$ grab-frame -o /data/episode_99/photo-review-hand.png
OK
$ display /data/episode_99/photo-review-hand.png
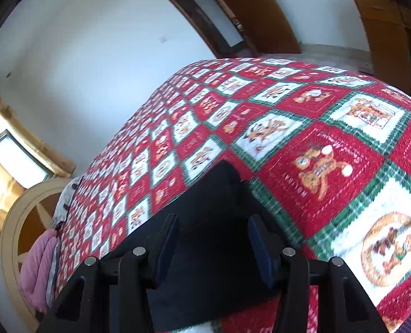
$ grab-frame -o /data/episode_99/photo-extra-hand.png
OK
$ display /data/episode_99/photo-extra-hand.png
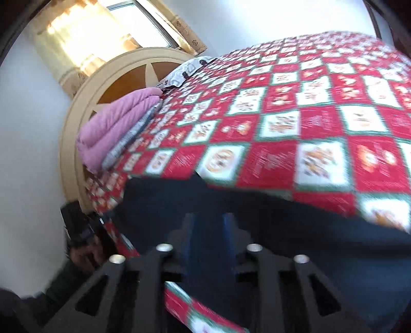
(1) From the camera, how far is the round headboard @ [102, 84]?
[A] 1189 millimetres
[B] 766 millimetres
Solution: [B] 766 millimetres
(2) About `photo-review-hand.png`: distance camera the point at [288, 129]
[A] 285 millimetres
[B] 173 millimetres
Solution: [B] 173 millimetres
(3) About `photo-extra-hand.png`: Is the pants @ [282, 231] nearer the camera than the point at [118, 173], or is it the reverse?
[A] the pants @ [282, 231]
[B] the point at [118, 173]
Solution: [A] the pants @ [282, 231]
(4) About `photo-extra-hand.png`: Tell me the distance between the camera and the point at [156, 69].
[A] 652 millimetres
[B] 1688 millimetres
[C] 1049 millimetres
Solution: [C] 1049 millimetres
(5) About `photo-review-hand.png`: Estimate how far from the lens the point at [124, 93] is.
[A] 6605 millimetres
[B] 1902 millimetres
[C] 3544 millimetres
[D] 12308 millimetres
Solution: [B] 1902 millimetres
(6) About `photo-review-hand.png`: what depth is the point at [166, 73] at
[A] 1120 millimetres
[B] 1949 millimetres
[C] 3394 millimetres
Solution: [B] 1949 millimetres
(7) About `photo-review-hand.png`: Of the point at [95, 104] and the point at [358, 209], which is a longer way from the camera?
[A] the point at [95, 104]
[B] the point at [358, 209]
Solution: [A] the point at [95, 104]
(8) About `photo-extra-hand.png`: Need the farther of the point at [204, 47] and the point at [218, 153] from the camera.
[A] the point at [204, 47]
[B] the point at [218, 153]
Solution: [A] the point at [204, 47]
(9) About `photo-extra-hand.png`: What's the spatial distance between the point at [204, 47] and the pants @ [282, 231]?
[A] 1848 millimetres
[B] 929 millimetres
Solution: [A] 1848 millimetres
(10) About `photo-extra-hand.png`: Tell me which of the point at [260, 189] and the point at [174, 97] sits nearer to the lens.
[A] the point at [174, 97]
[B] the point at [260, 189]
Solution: [B] the point at [260, 189]
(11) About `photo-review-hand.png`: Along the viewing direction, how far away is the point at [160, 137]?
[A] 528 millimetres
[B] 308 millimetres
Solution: [A] 528 millimetres
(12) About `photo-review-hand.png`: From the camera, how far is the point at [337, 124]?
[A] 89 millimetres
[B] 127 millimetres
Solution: [B] 127 millimetres
